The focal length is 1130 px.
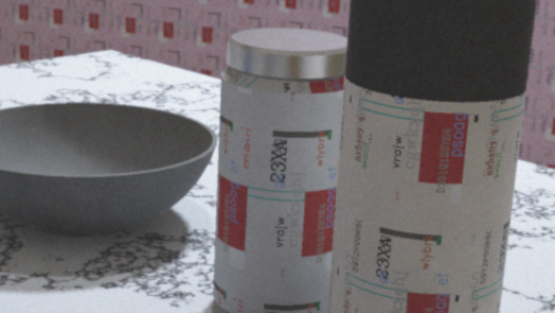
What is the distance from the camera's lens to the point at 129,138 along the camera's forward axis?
79.3cm

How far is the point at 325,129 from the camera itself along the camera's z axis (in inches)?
21.86

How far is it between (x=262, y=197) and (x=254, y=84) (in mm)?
57

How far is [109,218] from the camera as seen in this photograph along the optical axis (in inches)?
26.20

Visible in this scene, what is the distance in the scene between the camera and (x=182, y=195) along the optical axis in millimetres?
699

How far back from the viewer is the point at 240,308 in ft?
1.912

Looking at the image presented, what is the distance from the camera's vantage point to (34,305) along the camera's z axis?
23.54 inches

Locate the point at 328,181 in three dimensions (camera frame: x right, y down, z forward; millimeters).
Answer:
(26, 13, 565)

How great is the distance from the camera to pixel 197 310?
60.3 centimetres

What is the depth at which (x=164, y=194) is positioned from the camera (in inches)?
26.52

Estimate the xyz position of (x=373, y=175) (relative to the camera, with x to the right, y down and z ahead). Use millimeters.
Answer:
(39, 8, 465)

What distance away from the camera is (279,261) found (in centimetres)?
56.9

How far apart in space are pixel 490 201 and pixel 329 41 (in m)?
0.142

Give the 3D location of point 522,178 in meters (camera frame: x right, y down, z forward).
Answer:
(0.186, 0.017, 0.863)

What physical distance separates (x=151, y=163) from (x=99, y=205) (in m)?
0.130
